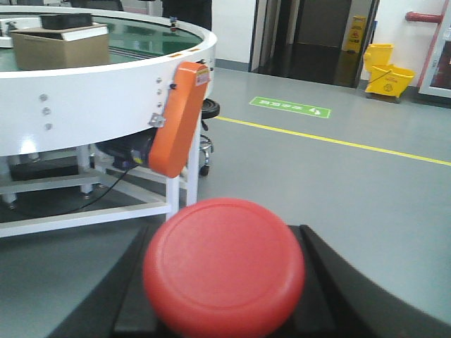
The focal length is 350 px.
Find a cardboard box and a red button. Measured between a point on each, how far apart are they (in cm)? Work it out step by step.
Cardboard box: pixel (59, 43), depth ≈ 103.5 cm
Red button: pixel (225, 275), depth ≈ 7.7 cm
Difference in the image plane ≈ 60.7 cm
Depth difference = 103.5 - 7.7 = 95.8 cm
Straight-line distance = sqrt(difference in the image plane^2 + depth difference^2) = sqrt(60.7^2 + 95.8^2) = 113.4 cm
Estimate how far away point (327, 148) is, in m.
2.599
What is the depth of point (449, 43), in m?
3.450
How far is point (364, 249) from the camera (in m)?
1.646
